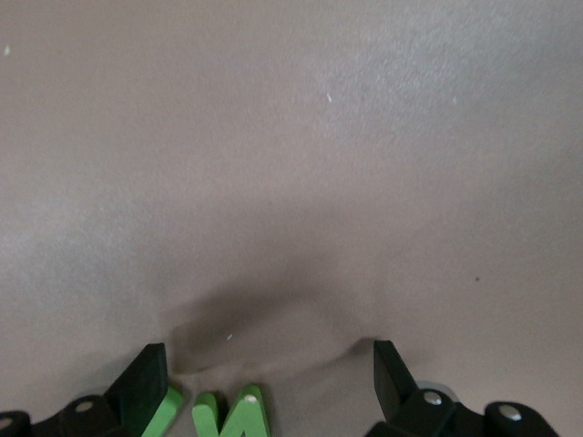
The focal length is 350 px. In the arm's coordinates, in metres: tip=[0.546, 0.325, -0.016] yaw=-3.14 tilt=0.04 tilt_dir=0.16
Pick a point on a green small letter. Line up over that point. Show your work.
Green small letter: at (246, 419)
Going straight down, the gripper lands at: (270, 348)
Gap right in the image ~ -0.009 m
Gap up in the image ~ -0.024 m
Image right, in the arm's axes = (cos(yaw), sin(yaw)) = (cos(-3.14), sin(-3.14)) = (-1.000, -0.002)
Image up, in the arm's axes = (-sin(yaw), cos(yaw)) = (0.002, -1.000)
Move = gap right * image right + gap up * image up = -0.009 * (-1.000, -0.002) + (-0.024) * (0.002, -1.000) = (0.009, 0.024) m
Target = tip + move = (0.546, 0.325) + (0.009, 0.024) = (0.555, 0.349) m
Distance to move = sqrt(0.009**2 + 0.024**2) = 0.026 m
Lined up to begin with (within 0.02 m)? 0.026 >= 0.02, so no
